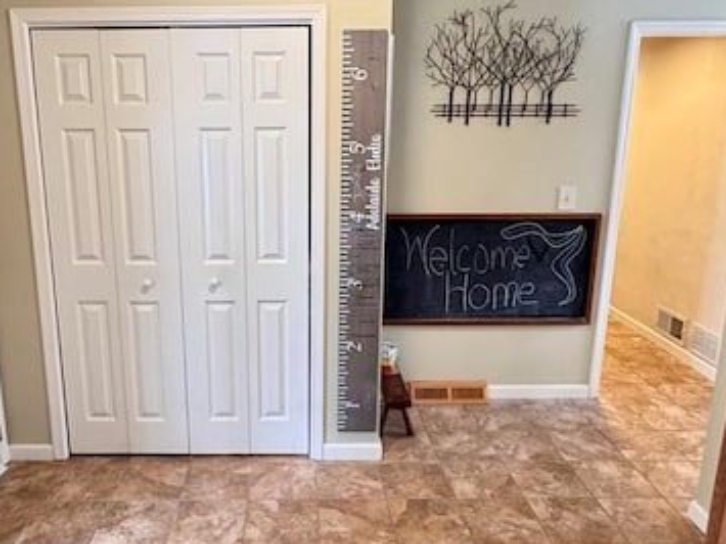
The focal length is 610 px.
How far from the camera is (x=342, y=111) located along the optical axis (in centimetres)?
268

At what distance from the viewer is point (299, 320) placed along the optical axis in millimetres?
2906

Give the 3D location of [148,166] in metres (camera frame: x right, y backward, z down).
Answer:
(-0.97, -2.66, -0.48)

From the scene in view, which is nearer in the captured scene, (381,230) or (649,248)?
(381,230)

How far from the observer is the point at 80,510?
8.39ft

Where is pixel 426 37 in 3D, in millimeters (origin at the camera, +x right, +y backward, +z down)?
(324, -3337, -1258)

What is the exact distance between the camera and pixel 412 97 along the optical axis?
11.2ft

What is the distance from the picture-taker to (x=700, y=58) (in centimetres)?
430

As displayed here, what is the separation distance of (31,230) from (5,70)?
2.31 feet

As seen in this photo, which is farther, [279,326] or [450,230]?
[450,230]

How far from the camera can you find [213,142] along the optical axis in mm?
2670

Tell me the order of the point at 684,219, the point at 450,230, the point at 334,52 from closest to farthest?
the point at 334,52 < the point at 450,230 < the point at 684,219

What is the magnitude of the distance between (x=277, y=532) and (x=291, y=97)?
6.04 ft

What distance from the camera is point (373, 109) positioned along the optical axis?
2687 millimetres

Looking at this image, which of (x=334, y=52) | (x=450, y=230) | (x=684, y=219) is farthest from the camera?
(x=684, y=219)

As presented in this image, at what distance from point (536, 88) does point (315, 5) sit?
1471 mm

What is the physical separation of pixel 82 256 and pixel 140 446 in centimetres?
101

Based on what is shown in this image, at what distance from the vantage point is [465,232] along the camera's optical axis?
12.0 feet

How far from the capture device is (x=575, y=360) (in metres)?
3.91

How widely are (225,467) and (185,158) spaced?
150cm

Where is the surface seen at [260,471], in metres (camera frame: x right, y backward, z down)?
(-0.51, -2.94, 0.96)

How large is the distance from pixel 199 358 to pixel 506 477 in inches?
61.6

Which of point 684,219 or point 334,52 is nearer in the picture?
point 334,52
